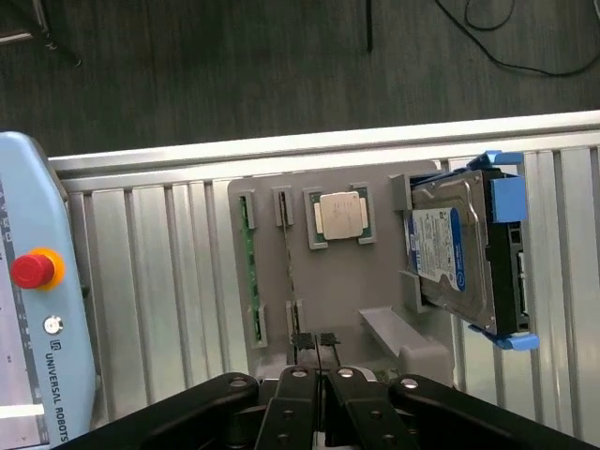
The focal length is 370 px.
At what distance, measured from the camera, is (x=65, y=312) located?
318 mm

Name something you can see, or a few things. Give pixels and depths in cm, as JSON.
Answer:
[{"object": "teach pendant", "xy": [34, 272], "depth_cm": 29.9}]

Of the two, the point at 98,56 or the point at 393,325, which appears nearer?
the point at 393,325

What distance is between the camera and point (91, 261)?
1.186ft

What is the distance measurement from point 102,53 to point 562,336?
1401 mm

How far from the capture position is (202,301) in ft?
1.206

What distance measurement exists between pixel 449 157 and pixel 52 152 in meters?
1.258

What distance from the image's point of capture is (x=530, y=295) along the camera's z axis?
382 millimetres

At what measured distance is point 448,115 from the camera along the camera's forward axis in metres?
1.248

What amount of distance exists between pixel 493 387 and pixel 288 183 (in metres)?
0.301

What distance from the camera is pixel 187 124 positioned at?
1.203 metres

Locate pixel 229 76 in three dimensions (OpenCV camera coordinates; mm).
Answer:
(-230, -503, 1209)

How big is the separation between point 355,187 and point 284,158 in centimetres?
7.7

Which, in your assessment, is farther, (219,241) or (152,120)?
(152,120)

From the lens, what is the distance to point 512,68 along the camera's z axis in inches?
49.86

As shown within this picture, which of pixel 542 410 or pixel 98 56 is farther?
pixel 98 56

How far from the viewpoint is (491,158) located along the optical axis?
0.695ft

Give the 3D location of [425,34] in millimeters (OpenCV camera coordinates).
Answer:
(429, -665, 1245)
